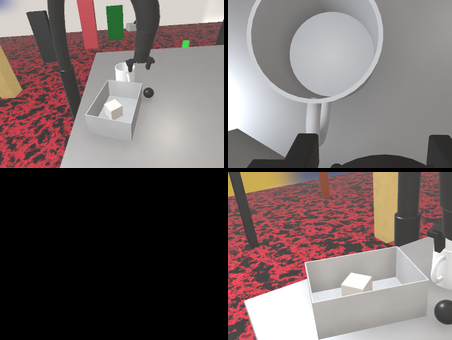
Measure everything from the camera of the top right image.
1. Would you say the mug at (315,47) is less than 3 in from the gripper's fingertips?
no
